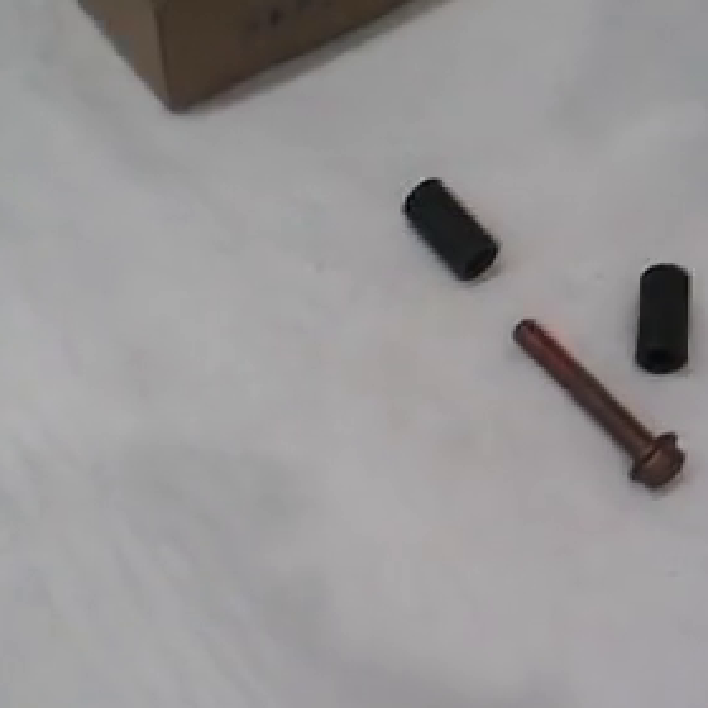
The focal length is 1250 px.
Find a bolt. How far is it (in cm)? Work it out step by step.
Pixel: (661, 458)
Opposite edges: (520, 323), (674, 477)
Size in pixels = sqrt((674 - 520)^2 + (477 - 323)^2) = 218 px
Actual size ≈ 7.4 cm
Distance from the camera = focal length * actual size / size in pixels = 1250 * 7.4 / 218 = 42.4 cm
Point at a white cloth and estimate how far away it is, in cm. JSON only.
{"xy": [120, 489], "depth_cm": 38.8}
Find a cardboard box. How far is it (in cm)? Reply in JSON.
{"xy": [198, 34], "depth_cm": 43.0}
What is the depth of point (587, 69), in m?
0.483
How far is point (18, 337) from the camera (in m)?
0.408
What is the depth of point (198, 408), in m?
0.403
